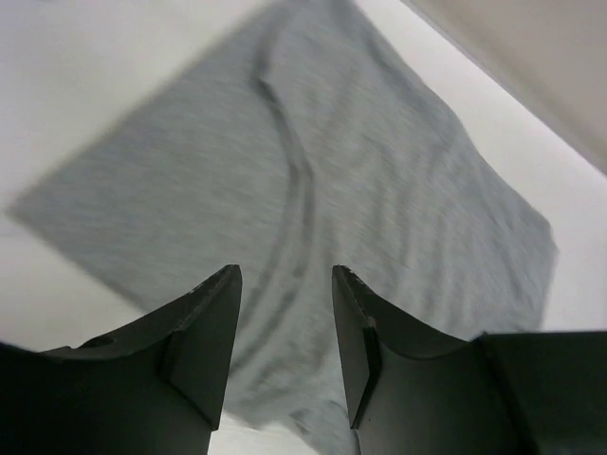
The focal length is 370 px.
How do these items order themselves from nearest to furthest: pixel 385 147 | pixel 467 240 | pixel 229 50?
pixel 229 50 < pixel 385 147 < pixel 467 240

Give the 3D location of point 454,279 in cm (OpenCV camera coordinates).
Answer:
(16.1, 4.7, 37.3)

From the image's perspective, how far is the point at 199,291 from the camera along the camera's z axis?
0.365ft

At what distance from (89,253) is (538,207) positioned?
19.56 inches

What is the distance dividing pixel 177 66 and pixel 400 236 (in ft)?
0.776

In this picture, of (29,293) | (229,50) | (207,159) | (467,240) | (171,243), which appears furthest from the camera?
(467,240)

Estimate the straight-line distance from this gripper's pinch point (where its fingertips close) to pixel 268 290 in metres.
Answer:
0.132

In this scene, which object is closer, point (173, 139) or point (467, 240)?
point (173, 139)

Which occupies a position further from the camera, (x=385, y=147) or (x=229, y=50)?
(x=385, y=147)

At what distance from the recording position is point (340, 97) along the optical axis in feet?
1.107

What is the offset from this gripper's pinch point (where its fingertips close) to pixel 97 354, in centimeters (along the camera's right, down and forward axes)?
(-2.9, 0.4, -8.8)

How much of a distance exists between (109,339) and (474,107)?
465 millimetres

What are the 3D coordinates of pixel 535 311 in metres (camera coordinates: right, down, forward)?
(0.280, 0.092, 0.429)

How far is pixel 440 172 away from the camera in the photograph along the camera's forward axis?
0.386 metres

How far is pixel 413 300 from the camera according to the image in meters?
0.343

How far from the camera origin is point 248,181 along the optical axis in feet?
0.927

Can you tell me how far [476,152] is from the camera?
42.1 centimetres

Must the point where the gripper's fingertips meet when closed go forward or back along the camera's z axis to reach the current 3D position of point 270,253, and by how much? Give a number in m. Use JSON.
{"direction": "forward", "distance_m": 0.133}

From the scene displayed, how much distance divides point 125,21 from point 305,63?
0.145 m

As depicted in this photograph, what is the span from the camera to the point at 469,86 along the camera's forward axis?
1.421ft

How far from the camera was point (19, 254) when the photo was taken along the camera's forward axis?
0.210m

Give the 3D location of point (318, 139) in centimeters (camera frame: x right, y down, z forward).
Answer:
(1.9, -8.0, 31.9)

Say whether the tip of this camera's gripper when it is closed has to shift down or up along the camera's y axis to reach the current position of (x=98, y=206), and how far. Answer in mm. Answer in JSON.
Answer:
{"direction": "up", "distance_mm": 33}

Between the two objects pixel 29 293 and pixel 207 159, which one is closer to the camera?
pixel 29 293

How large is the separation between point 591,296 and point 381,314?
0.553m

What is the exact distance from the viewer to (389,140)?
358 mm

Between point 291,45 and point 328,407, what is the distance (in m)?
0.300
